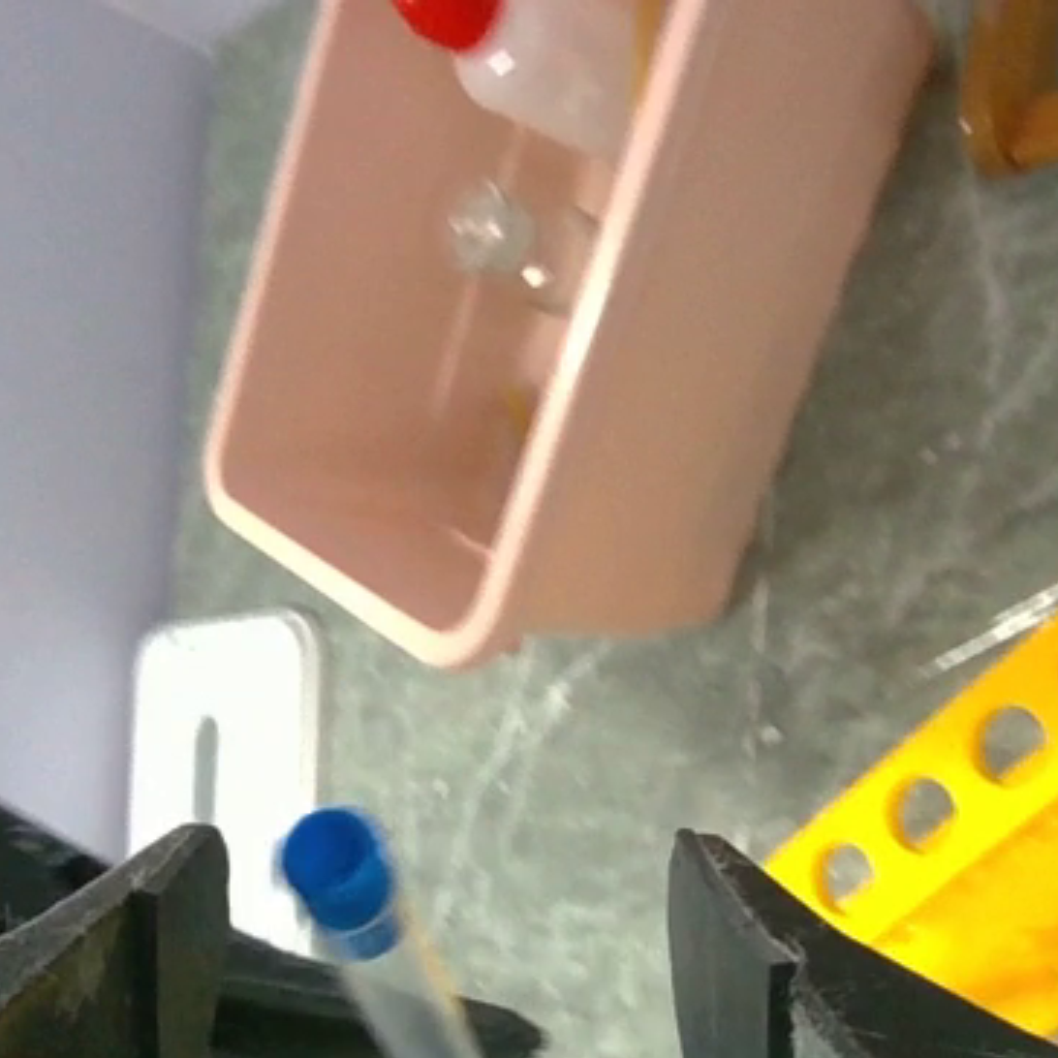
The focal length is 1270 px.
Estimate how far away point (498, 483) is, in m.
0.62
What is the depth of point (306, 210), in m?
0.53
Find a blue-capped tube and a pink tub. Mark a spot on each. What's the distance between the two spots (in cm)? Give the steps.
Blue-capped tube: at (332, 858), depth ≈ 15.5 cm
Pink tub: at (588, 451), depth ≈ 41.0 cm
Gap across the image ≈ 11.0 cm
Depth gap = 41.0 - 15.5 = 25.5 cm
Distance = sqrt(gap across the image^2 + depth gap^2) = sqrt(11.0^2 + 25.5^2) = 27.8 cm
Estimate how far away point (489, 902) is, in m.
0.62
